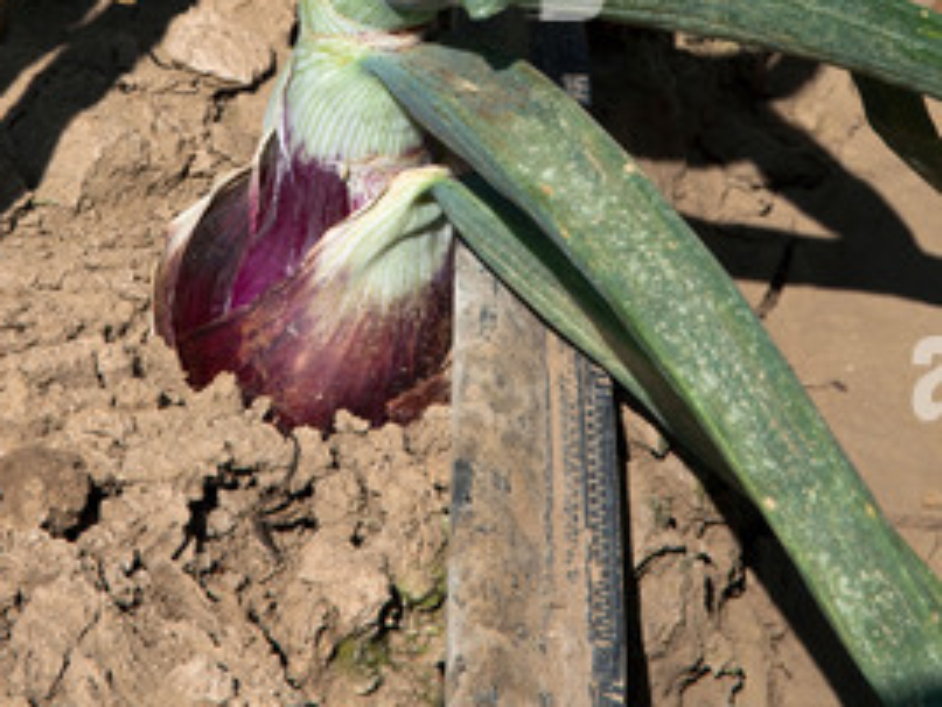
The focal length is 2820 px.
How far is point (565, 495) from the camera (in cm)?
87.4
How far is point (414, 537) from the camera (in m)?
0.879
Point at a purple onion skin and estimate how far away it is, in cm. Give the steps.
Position in the image: (299, 306)
Edges: (194, 225), (428, 404)
Apparent size = √((428 − 194)² + (404 − 225)²) = 295 px
Physical size ≈ 9.4 cm
Distance from the camera = focal length × physical size ÷ apparent size = 2820 × 9.4 ÷ 295 = 89.9 cm
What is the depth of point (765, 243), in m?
1.026
